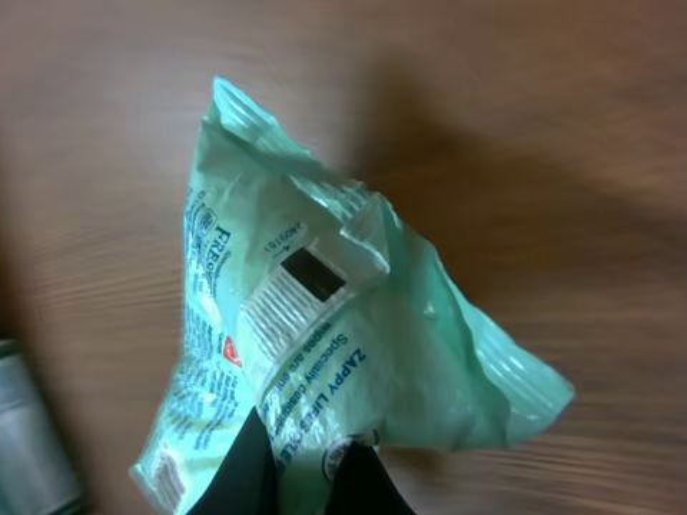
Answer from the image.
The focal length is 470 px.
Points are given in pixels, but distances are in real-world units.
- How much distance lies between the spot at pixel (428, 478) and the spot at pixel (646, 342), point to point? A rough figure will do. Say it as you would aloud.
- Seventy millimetres
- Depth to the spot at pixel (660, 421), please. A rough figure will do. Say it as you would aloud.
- One hundred six millimetres
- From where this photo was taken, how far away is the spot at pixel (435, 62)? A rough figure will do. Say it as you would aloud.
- One hundred six millimetres
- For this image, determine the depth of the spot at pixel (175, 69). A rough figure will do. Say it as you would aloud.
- One hundred thirty-nine millimetres
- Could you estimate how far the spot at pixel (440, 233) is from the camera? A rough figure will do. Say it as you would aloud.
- One hundred sixteen millimetres
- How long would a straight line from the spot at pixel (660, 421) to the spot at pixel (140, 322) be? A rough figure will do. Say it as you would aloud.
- One hundred sixty-eight millimetres
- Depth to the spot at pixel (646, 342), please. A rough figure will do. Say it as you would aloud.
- One hundred three millimetres
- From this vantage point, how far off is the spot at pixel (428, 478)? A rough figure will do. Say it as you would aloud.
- One hundred thirty-eight millimetres
